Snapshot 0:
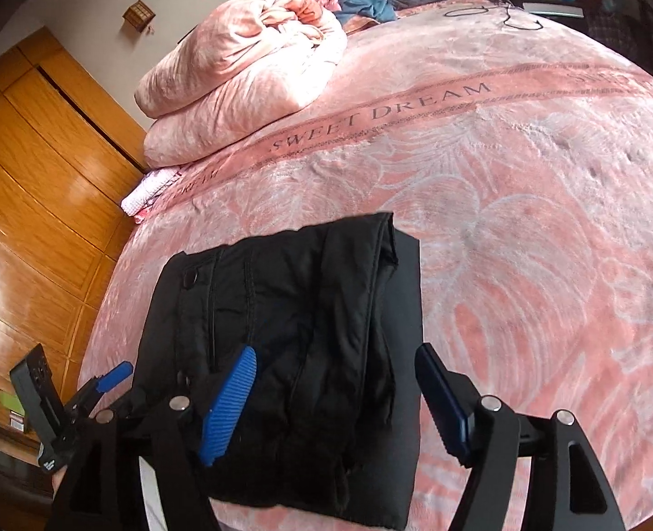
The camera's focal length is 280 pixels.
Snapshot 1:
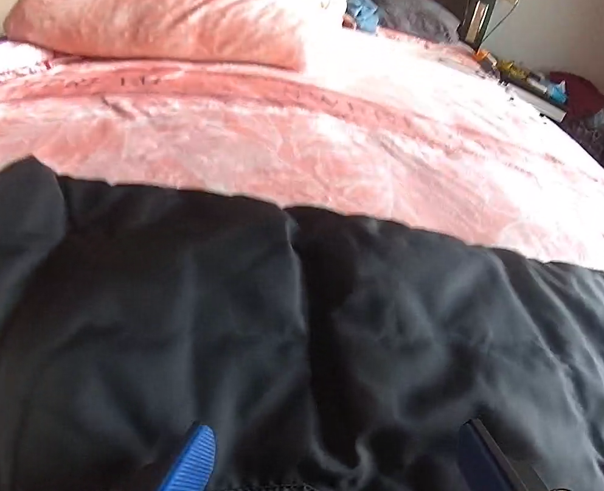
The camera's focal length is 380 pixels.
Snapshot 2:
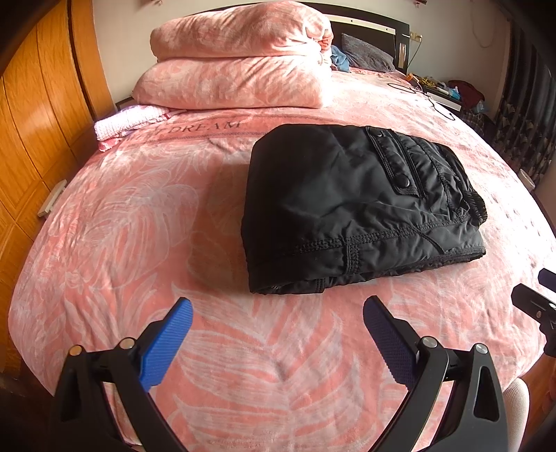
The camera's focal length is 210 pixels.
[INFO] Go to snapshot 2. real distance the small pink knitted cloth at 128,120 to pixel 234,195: 22.1 inches
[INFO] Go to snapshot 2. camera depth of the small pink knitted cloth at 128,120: 19.5 inches
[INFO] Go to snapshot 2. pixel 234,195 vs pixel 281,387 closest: pixel 281,387
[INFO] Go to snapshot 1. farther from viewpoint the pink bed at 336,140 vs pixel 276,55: pixel 276,55
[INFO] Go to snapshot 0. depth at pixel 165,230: 24.1 inches
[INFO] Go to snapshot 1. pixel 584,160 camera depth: 29.0 inches
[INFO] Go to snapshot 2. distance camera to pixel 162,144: 17.1 inches
